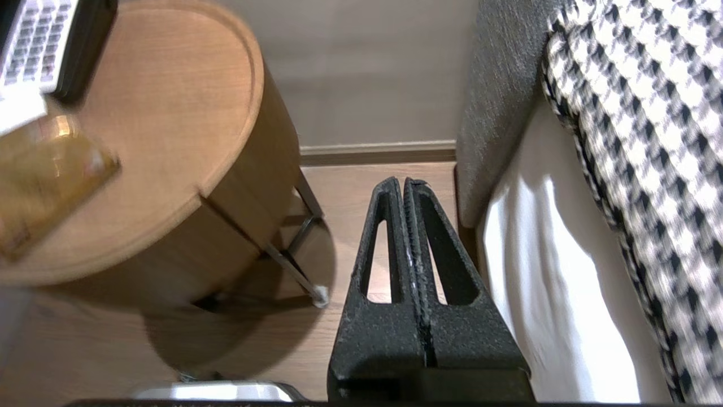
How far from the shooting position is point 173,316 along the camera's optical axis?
0.840 meters

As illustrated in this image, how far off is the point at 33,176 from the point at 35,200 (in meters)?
0.025

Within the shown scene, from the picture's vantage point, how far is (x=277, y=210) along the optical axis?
45.7 cm

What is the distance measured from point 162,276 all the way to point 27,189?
149mm

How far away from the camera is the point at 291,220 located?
3.146 ft

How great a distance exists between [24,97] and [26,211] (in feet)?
0.501

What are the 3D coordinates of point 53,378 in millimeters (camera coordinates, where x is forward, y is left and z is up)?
(767, 664, -373)

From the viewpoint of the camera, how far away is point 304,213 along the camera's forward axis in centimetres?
96.0

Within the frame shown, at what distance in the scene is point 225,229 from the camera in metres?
0.391

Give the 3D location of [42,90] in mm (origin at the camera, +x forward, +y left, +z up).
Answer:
(414, 372, 131)

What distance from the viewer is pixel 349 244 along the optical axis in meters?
0.884

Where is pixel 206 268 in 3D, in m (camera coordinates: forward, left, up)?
(0.396, 0.173, -0.070)

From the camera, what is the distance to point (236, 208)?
395mm

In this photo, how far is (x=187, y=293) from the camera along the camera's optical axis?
406mm

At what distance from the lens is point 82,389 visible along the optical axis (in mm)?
750

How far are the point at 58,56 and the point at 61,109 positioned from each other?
68 mm

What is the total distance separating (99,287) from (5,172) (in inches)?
5.26

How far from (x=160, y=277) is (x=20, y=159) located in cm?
16.7
